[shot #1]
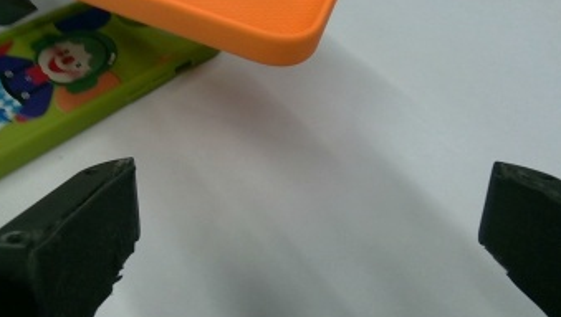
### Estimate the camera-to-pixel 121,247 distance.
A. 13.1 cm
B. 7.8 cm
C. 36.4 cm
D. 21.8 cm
B.

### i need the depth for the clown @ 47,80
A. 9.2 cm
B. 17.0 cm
B.

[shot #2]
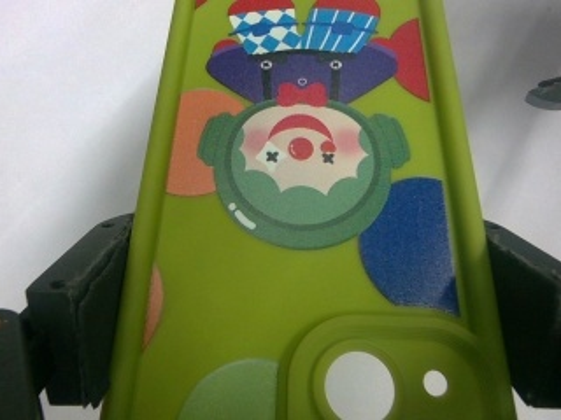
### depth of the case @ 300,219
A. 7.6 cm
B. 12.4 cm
A.

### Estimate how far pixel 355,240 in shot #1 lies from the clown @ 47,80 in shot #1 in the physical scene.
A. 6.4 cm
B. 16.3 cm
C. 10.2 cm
B.

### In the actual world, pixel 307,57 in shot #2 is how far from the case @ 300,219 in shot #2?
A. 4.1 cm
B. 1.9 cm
A.

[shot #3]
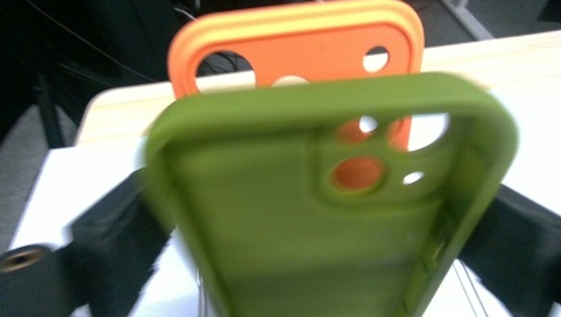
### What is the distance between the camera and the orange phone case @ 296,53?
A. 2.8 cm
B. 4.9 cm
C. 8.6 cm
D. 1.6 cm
C.

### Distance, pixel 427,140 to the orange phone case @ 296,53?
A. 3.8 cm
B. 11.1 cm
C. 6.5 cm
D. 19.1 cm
D.

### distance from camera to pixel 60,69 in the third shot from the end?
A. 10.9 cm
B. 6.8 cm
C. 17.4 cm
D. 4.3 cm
C.

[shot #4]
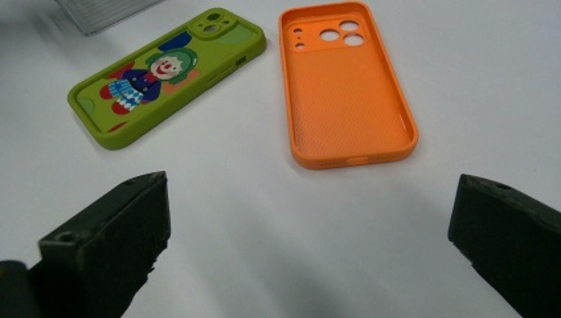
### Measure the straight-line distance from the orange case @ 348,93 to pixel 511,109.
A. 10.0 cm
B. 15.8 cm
A.

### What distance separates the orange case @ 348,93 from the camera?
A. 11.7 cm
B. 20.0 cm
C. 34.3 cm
B.

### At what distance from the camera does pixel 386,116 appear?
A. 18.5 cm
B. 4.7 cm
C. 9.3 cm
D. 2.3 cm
A.

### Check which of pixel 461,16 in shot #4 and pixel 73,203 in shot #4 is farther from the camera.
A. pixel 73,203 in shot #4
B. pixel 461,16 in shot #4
B.

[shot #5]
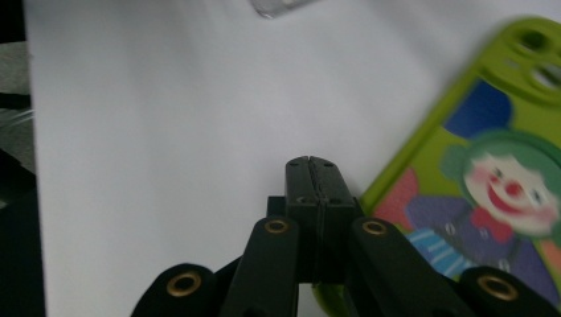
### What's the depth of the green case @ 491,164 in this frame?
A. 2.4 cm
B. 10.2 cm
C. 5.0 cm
B.

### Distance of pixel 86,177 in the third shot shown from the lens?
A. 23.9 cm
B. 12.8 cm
A.

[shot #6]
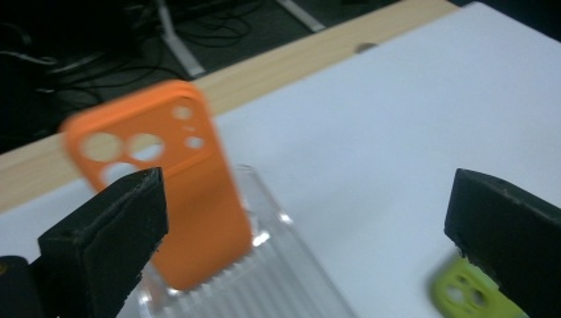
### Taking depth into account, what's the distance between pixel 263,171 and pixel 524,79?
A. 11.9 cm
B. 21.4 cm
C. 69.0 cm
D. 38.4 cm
D.

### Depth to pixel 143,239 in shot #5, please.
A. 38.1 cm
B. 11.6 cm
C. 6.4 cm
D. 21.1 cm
B.

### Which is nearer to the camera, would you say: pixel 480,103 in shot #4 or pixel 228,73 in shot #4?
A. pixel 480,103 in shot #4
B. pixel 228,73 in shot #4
A.

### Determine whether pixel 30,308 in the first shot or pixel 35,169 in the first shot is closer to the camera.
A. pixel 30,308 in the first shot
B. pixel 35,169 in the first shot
A.

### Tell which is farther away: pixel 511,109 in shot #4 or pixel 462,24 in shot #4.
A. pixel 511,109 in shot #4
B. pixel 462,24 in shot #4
B.

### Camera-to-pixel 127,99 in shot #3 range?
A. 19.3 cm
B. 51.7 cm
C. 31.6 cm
C.

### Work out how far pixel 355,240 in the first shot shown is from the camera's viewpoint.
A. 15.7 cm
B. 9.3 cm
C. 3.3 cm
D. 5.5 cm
A.

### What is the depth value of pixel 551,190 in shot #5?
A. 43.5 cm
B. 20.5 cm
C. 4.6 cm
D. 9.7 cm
D.

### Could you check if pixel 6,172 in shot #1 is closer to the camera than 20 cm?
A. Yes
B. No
A.

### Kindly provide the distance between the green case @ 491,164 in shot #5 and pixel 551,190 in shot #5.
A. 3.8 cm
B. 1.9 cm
B.

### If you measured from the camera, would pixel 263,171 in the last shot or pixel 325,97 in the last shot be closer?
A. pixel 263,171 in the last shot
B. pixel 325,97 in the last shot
A.

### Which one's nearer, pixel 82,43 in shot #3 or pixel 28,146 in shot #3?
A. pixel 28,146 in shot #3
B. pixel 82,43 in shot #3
B.

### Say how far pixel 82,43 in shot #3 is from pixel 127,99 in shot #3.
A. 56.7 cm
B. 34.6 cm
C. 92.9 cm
C.

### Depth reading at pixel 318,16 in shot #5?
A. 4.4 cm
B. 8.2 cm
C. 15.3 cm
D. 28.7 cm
C.

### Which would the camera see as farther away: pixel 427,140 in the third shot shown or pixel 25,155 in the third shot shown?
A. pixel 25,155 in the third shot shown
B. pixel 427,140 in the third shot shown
A.

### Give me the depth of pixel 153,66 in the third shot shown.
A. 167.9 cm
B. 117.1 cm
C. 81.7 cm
B.

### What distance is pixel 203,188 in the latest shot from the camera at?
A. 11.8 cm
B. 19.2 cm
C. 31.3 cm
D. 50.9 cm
B.

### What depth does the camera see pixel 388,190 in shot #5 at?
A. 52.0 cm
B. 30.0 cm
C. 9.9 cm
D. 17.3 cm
C.

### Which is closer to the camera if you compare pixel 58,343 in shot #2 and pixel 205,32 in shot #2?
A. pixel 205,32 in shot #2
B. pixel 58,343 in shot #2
B.

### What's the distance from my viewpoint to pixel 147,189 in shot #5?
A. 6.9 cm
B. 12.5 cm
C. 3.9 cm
B.

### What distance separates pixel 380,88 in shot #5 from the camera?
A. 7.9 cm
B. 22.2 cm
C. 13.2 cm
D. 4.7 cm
C.

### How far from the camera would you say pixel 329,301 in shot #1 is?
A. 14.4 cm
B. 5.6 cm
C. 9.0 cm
A.

